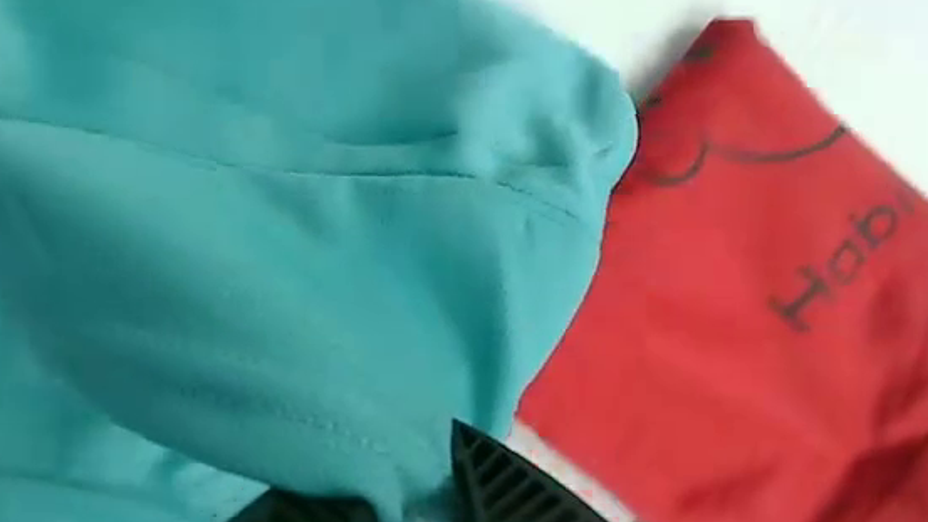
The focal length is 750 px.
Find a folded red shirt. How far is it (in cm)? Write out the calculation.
Position in the image: (796, 380)
Edge pixels: (634, 516), (912, 186)
Apparent span = sqrt((912 - 634)^2 + (516 - 186)^2) = 431 px
Physical span: about 13.6 cm
Depth = focal length * physical span / apparent span = 750 * 13.6 / 431 = 23.7 cm
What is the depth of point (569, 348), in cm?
21.4
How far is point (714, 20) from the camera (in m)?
0.232
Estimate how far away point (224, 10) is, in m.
0.190
